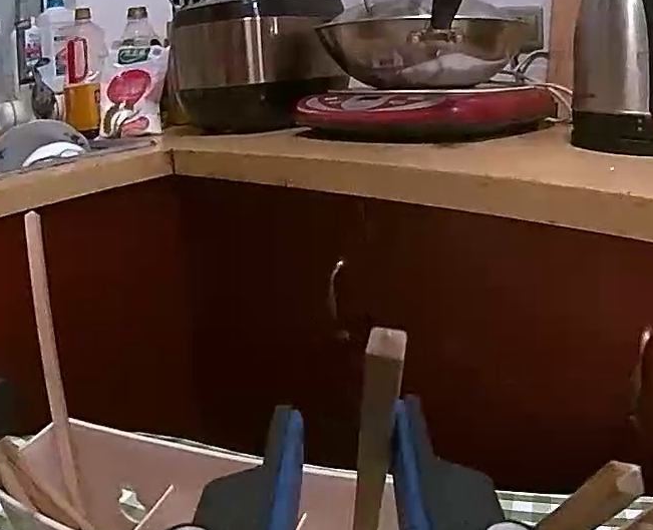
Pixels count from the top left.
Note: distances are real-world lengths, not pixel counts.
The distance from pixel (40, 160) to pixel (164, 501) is 0.733 meters.
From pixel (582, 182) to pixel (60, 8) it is 1.202 meters.
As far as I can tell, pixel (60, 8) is 1.215 meters from the camera.
